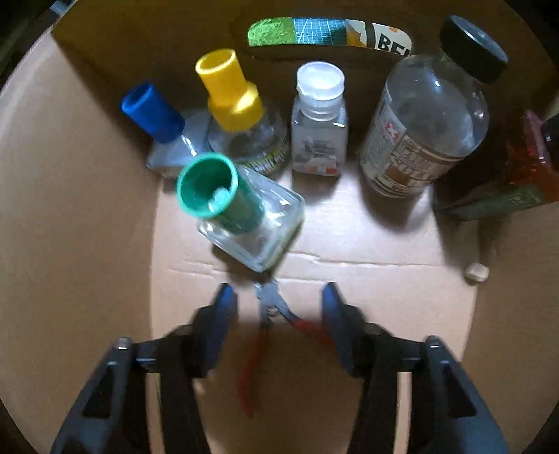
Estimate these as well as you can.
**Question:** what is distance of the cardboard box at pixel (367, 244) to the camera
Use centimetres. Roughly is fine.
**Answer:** The depth is 16 centimetres.

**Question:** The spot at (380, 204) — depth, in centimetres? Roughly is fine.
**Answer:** It's about 16 centimetres away.

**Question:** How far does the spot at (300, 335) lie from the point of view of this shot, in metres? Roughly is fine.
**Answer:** Maybe 0.16 metres.

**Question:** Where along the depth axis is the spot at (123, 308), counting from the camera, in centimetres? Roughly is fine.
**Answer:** I'd say 14 centimetres.

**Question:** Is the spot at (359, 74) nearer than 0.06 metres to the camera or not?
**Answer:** No.

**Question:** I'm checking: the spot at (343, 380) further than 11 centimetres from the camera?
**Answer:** Yes.

